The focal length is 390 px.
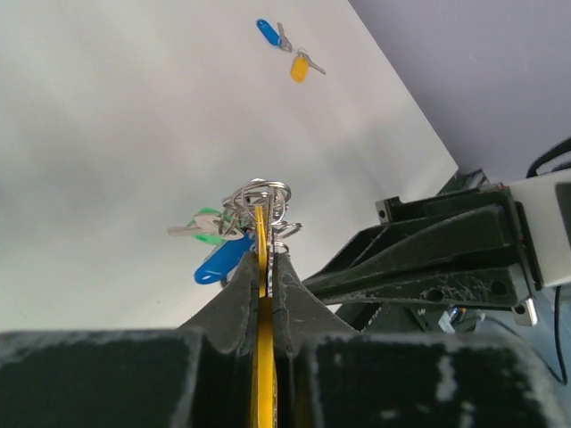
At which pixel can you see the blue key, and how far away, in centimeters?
(269, 33), 56.9 centimeters

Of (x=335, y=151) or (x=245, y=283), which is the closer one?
(x=245, y=283)

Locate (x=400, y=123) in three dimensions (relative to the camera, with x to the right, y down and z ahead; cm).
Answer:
(20.4, -16.1, 69.3)

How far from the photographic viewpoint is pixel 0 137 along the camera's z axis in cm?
32.2

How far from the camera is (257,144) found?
0.486 meters

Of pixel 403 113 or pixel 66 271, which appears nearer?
pixel 66 271

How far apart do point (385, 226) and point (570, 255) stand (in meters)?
0.102

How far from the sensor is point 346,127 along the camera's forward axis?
601mm

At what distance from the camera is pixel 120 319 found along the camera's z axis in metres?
0.329

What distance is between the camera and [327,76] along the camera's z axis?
2.033 ft

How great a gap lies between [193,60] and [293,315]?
458 millimetres

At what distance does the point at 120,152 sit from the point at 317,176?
25.5 cm

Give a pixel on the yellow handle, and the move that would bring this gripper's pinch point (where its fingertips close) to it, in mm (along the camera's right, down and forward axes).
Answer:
(261,268), offset (-1, -1, -25)

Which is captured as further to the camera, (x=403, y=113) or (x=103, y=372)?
(x=403, y=113)

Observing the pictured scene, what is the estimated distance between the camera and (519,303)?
0.203 metres

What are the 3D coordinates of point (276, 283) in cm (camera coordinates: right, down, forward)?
(-0.3, 2.0, 11.0)

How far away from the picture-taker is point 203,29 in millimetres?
502

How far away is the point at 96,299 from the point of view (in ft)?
1.060

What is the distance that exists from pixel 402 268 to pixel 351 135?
1.345ft

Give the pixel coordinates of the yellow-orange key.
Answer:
(301, 68)
